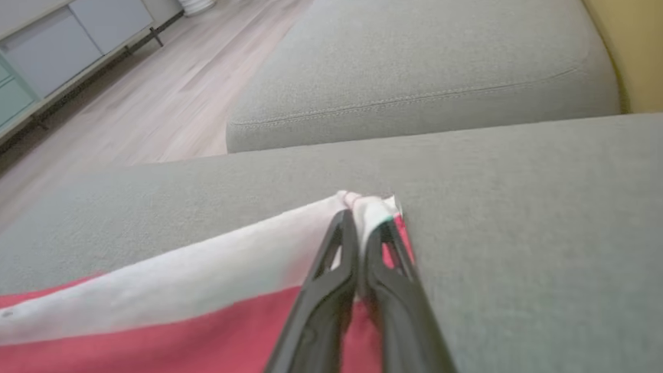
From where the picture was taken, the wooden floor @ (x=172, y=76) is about 213 centimetres away.
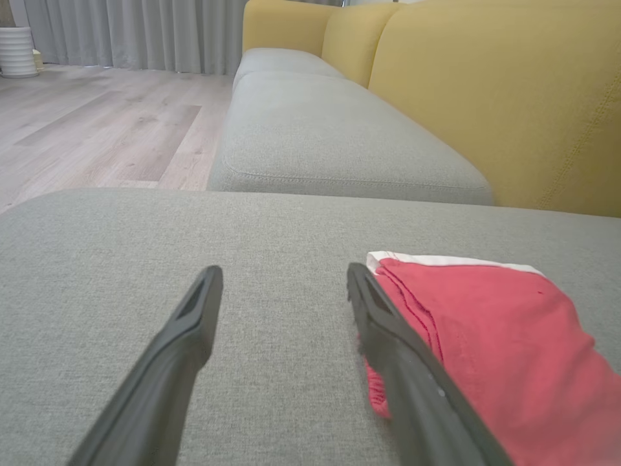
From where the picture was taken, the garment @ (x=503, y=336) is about 18 centimetres away.
